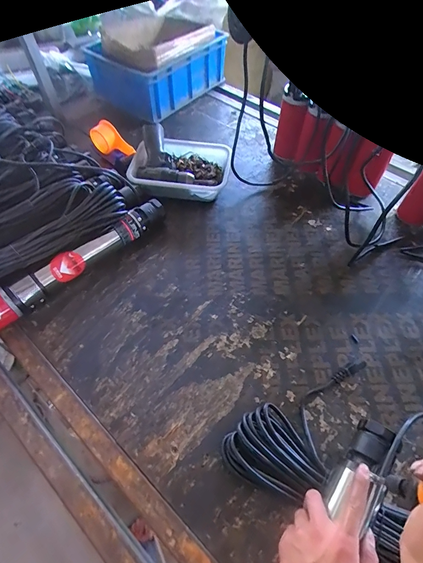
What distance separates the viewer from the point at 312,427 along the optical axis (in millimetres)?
519

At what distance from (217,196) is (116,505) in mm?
1136

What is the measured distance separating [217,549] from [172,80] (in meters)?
1.18

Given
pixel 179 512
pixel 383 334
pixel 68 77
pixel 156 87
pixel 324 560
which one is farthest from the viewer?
pixel 68 77

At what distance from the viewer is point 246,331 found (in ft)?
2.02

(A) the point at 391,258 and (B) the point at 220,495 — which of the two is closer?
(B) the point at 220,495

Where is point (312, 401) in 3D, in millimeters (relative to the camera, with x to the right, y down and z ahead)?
(172, 206, 541)

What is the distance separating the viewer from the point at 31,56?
90.5cm

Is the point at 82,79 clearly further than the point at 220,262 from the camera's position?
Yes

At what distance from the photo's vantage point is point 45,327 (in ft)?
2.02

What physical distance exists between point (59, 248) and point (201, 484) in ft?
1.62

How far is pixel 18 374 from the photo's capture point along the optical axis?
52.25 inches

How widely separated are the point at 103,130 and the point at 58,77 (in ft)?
1.58

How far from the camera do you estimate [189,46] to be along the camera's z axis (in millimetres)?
1029

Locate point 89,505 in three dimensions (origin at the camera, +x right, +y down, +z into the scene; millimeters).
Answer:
(-175, 323, 457)

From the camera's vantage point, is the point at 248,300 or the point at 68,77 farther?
the point at 68,77

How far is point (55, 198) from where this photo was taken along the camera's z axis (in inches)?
26.03

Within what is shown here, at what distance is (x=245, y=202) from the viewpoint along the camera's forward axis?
2.705 ft

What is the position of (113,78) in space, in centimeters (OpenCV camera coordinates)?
(-31.8, -66.4, 103.5)

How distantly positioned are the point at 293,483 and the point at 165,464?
0.19m

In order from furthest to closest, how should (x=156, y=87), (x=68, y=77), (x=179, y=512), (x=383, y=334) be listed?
(x=68, y=77) → (x=156, y=87) → (x=383, y=334) → (x=179, y=512)

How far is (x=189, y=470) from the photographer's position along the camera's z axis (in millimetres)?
484

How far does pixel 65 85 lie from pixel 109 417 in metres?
1.21
